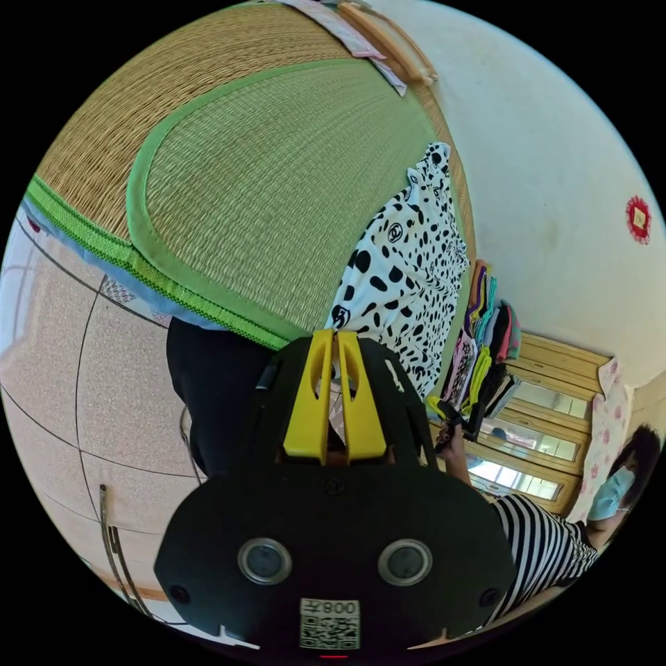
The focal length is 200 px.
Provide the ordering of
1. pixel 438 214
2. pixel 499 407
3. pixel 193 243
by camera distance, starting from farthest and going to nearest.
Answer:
pixel 499 407
pixel 438 214
pixel 193 243

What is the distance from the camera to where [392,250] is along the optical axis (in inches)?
11.41

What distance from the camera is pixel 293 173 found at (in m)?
0.152

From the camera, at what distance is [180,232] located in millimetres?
100

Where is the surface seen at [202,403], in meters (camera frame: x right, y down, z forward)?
(-0.130, 0.061, 0.158)

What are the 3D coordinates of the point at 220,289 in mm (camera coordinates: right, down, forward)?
(-92, -40, 137)

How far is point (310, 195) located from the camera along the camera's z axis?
17.3 centimetres

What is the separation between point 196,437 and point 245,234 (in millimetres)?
197

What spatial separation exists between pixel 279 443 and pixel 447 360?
107.5cm

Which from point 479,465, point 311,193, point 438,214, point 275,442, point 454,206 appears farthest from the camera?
point 479,465

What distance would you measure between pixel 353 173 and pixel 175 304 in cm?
26.6

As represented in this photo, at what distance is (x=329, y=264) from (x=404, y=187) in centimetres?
28.2

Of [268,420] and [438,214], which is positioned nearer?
[268,420]

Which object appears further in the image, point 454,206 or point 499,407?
point 499,407

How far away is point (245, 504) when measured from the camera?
4.1 cm

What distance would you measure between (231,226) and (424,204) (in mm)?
442

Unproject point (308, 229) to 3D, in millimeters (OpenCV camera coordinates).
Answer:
(-29, -114, 182)

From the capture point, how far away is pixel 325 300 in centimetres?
21.9

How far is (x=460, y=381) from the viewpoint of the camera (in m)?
0.972

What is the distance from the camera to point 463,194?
647 mm

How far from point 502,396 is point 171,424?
6.963 ft

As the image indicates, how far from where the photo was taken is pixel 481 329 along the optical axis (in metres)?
1.124
